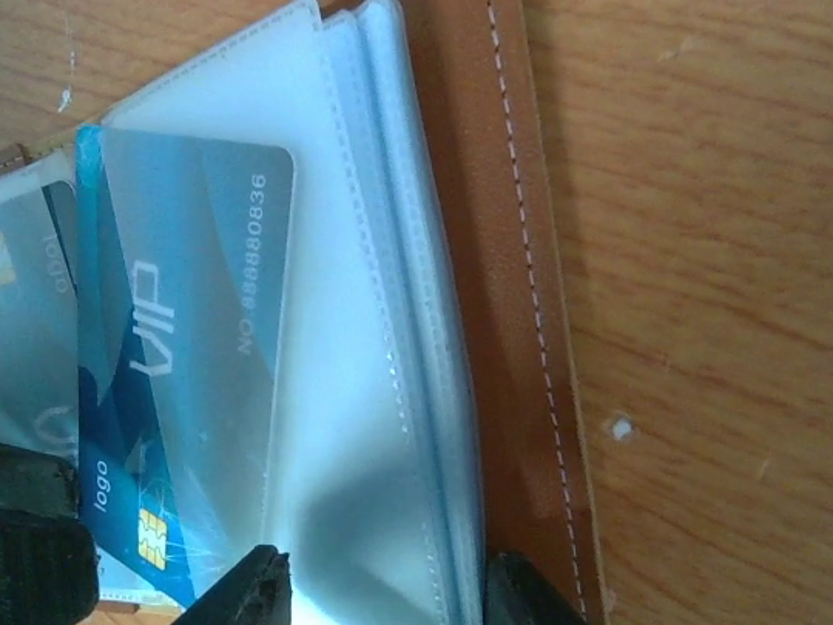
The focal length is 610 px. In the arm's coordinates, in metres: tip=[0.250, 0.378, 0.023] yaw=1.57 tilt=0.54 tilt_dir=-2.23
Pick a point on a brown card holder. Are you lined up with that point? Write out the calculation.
Brown card holder: at (471, 62)
Going straight down, the gripper lands at: (392, 573)
Gap right in the picture ≈ 0.010 m
Gap up in the picture ≈ 0.076 m
Picture right, in the arm's axes = (cos(yaw), sin(yaw)) = (cos(1.57), sin(1.57)) = (0.001, 1.000)
Picture up, in the arm's axes = (-sin(yaw), cos(yaw)) = (-1.000, 0.001)
Move = gap right × picture right + gap up × picture up = 0.010 × (0.001, 1.000) + 0.076 × (-1.000, 0.001) = (-0.076, 0.010) m
Goal = tip + move = (0.250, 0.378) + (-0.076, 0.010) = (0.174, 0.388) m
Distance to move = √((-0.076)² + 0.010²) = 0.077 m
Lined up (within 0.02 m)? 0.077 ≥ 0.02, so no
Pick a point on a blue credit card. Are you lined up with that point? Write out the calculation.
Blue credit card: at (184, 216)
Going straight down, the gripper lands at: (392, 573)
Gap right in the picture ≈ -0.034 m
Gap up in the picture ≈ 0.056 m
Picture right, in the arm's axes = (cos(yaw), sin(yaw)) = (cos(1.57), sin(1.57)) = (0.001, 1.000)
Picture up, in the arm's axes = (-sin(yaw), cos(yaw)) = (-1.000, 0.001)
Move = gap right × picture right + gap up × picture up = -0.034 × (0.001, 1.000) + 0.056 × (-1.000, 0.001) = (-0.056, -0.034) m
Goal = tip + move = (0.250, 0.378) + (-0.056, -0.034) = (0.194, 0.344) m
Distance to move = √((-0.056)² + (-0.034)²) = 0.066 m
Lined up (within 0.02 m)? 0.066 ≥ 0.02, so no
